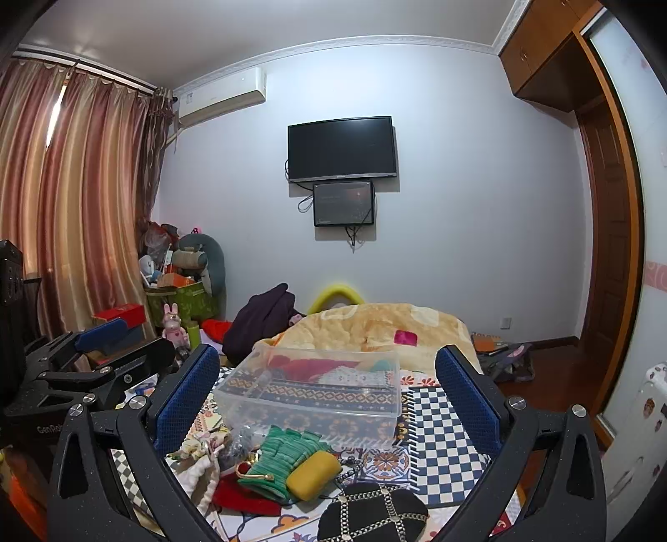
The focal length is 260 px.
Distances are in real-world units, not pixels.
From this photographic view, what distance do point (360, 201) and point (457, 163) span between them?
2.460 ft

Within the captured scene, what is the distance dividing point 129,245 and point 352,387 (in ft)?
6.39

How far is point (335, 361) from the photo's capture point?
43.8cm

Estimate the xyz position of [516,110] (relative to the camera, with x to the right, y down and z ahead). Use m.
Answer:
(1.482, -1.291, 1.266)

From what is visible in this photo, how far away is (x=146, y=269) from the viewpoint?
1.71 meters

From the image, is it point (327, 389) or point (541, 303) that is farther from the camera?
point (541, 303)

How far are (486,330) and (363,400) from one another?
5.553 feet

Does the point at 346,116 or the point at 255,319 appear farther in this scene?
the point at 346,116

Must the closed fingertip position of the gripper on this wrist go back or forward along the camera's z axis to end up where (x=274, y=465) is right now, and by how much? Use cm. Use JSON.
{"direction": "forward", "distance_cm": 10.4}

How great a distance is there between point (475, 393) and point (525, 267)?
200.1 centimetres

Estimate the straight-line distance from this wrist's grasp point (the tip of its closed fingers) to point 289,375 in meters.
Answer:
0.38

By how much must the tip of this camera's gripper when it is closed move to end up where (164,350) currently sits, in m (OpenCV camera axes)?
(-0.099, 0.008, 0.000)

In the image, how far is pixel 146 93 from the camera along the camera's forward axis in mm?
1471

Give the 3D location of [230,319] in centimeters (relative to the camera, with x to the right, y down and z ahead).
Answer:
(-79.4, 35.7, 203.1)

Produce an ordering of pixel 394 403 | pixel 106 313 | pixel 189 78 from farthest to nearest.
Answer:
pixel 189 78 > pixel 106 313 > pixel 394 403

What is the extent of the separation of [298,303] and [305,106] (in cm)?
148.8

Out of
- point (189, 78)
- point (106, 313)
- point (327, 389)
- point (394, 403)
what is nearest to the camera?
point (394, 403)

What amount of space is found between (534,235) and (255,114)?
2.34 m

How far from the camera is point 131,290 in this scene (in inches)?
59.93

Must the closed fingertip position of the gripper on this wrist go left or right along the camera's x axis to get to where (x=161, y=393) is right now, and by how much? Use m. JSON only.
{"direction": "left", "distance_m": 0.061}

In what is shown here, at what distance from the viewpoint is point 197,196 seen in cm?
191.4

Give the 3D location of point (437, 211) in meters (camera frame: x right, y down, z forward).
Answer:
(0.747, -0.438, 1.572)

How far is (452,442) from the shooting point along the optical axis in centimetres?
27.2

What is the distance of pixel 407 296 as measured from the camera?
1.72 meters

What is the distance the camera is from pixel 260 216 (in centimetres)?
183.3

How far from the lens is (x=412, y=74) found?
1405 mm

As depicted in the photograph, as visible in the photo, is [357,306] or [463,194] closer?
[357,306]
